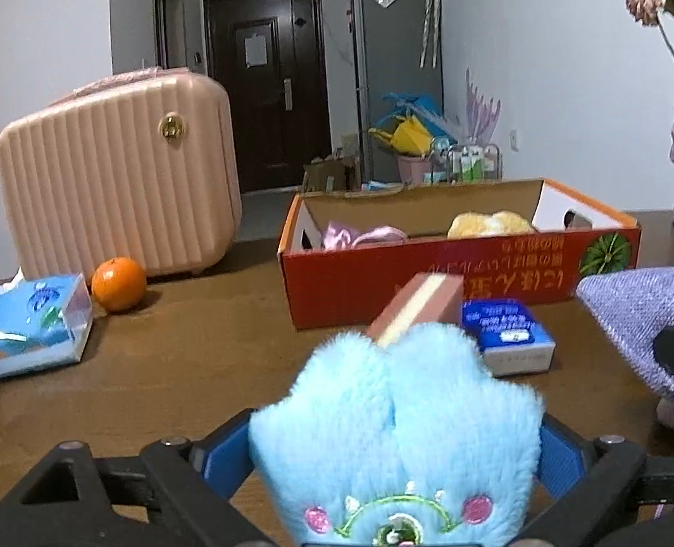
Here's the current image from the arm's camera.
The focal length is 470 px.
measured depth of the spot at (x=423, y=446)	12 cm
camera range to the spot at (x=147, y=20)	282 cm
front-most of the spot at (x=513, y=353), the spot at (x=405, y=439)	the spot at (x=405, y=439)
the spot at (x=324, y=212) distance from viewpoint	59 cm
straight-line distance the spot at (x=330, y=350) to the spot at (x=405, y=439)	4 cm
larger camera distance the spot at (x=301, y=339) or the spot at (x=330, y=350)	the spot at (x=301, y=339)
